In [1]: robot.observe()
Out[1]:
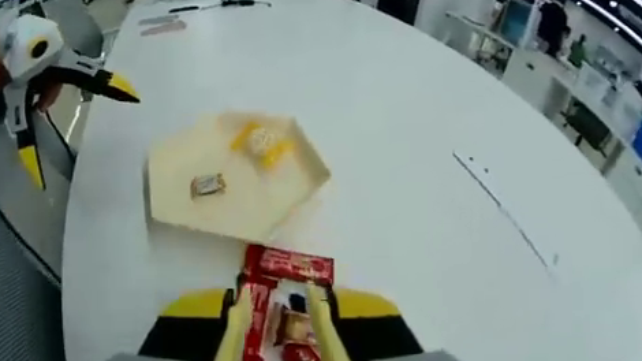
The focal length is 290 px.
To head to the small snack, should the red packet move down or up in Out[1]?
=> up
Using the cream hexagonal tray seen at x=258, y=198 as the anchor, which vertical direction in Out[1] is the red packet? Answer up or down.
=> down
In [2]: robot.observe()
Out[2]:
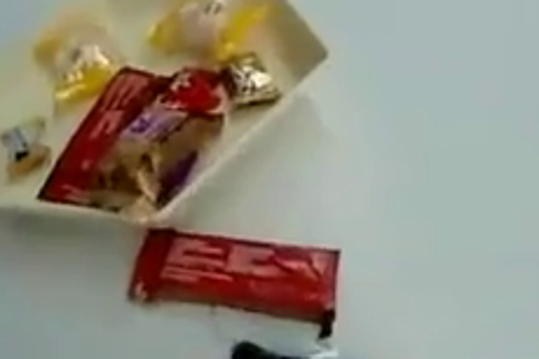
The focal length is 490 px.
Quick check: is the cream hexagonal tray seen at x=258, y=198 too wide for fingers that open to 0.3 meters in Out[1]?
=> no
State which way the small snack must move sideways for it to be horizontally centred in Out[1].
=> right
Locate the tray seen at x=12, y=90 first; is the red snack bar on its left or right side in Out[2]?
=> right
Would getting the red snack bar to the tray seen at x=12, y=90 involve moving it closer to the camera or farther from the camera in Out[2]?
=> farther
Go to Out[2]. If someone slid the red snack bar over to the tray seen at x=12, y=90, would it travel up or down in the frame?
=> up
